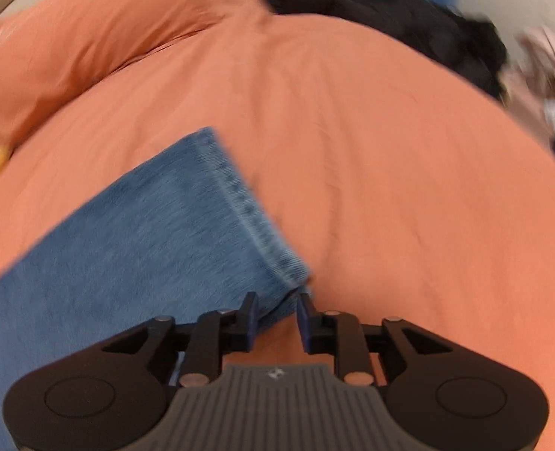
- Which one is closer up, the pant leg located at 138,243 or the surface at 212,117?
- The pant leg located at 138,243.
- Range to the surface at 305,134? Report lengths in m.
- 0.230 m.
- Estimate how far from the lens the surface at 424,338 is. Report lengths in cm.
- 7.3 cm.
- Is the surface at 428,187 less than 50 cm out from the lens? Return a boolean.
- True
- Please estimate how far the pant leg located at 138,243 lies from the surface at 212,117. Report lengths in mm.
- 144 mm.
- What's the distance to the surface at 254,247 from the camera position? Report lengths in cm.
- 15.8 cm.
